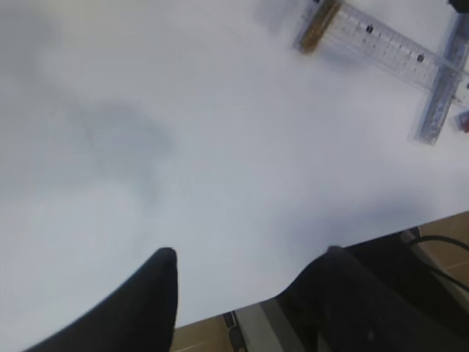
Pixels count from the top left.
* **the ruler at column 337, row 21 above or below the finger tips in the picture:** Above.
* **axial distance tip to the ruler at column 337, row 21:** 24.3 centimeters.
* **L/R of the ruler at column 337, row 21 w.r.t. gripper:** Right.
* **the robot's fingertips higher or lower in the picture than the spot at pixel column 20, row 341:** Higher.
